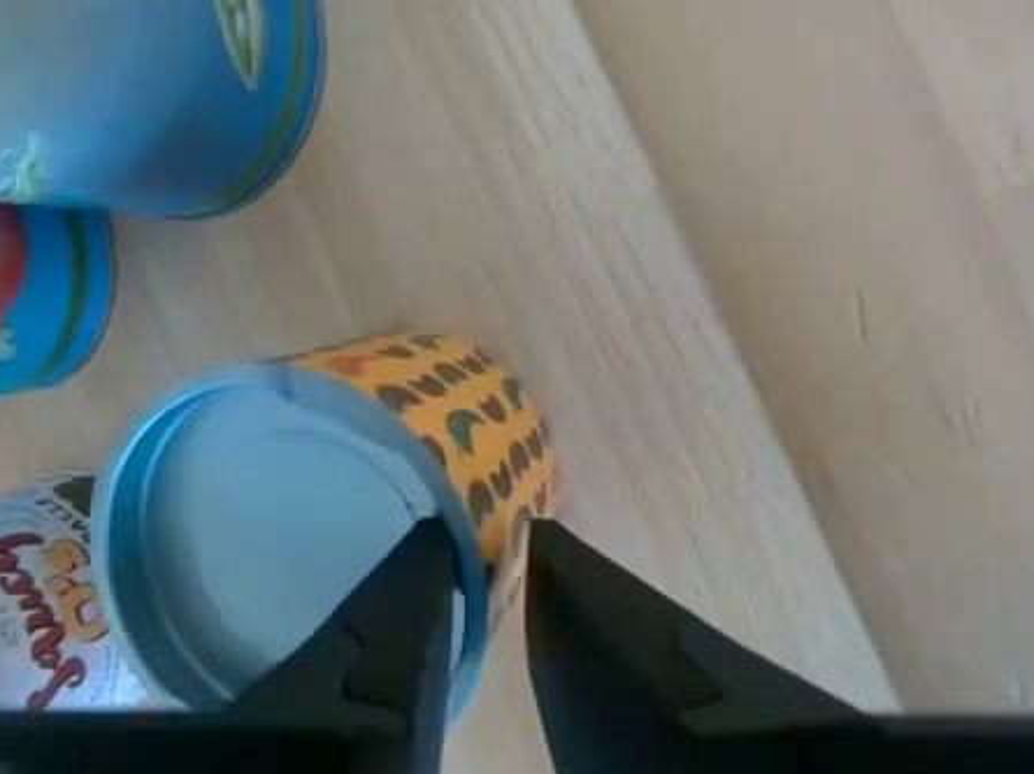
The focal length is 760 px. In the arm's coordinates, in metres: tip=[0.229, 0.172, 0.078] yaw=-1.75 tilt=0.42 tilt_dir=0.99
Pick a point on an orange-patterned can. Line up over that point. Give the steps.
Orange-patterned can: at (356, 503)
Going straight down, the gripper lands at: (499, 546)
Gap right in the image ~ -0.023 m
Gap up in the image ~ 0.004 m
Image right, in the arm's axes = (cos(yaw), sin(yaw)) = (cos(-1.75), sin(-1.75)) = (-0.178, -0.984)
Image up, in the arm's axes = (-sin(yaw), cos(yaw)) = (0.984, -0.178)
Move = gap right * image right + gap up * image up = -0.023 * (-0.178, -0.984) + 0.004 * (0.984, -0.178) = (0.008, 0.022) m
New position = tip + move = (0.229, 0.172) + (0.008, 0.022) = (0.237, 0.194) m
Distance to move = sqrt(0.008**2 + 0.022**2) = 0.023 m
Already lined up (within 0.02 m)? 0.023 >= 0.02, so no
